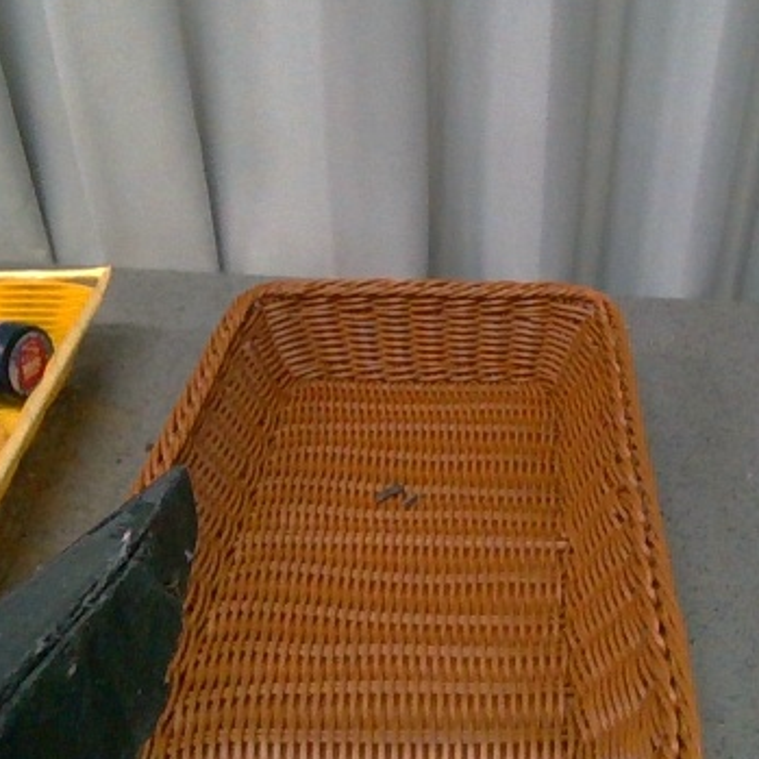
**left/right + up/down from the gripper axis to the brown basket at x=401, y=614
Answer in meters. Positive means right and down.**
-0.038, 0.264

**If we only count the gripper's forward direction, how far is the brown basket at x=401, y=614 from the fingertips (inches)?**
7.9

